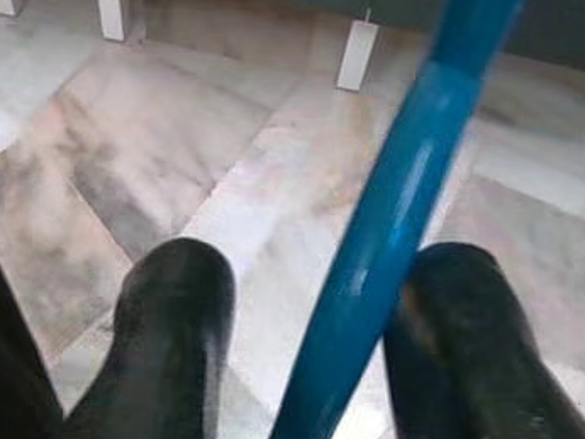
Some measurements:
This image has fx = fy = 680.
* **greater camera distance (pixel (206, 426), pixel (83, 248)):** pixel (83, 248)
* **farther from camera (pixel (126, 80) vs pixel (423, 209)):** pixel (126, 80)
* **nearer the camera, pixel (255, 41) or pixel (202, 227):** pixel (202, 227)
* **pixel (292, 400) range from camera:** 0.088 meters
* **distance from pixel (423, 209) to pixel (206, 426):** 0.037 meters
